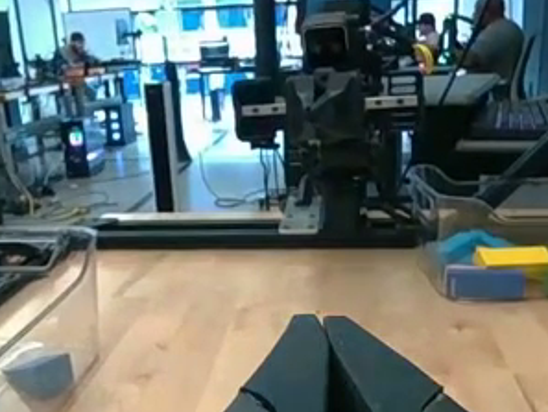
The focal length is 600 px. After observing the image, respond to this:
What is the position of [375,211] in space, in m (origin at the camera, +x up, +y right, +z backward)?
(-0.008, 0.135, -0.805)

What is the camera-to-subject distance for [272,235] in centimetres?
77.2

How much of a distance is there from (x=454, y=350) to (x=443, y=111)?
73.5 centimetres

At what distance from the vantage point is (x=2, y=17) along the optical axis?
4.71 m

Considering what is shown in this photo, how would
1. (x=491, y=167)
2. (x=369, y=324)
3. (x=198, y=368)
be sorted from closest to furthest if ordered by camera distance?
1. (x=198, y=368)
2. (x=369, y=324)
3. (x=491, y=167)

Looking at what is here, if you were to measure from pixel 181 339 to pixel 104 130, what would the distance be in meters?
4.96

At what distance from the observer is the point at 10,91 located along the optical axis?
15.108 feet

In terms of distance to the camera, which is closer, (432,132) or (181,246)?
(181,246)

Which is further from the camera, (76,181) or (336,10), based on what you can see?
(76,181)

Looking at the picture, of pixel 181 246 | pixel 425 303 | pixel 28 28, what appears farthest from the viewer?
pixel 28 28

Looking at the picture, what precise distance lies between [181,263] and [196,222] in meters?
0.14

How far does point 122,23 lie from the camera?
4.93 m

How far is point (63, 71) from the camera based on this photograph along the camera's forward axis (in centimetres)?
488.6

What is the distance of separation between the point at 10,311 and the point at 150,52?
15.402ft

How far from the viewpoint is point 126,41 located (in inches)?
194.84

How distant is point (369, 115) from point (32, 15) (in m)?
4.96

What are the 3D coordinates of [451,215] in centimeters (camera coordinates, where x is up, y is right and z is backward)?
(-1.1, 18.7, -63.6)

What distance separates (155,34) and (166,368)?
4.83 m

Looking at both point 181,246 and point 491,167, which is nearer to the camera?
point 181,246

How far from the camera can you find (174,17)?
4923 mm

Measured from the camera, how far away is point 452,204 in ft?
2.08

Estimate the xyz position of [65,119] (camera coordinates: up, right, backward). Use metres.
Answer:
(0.698, -1.693, -4.875)

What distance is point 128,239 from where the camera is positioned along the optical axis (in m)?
0.80
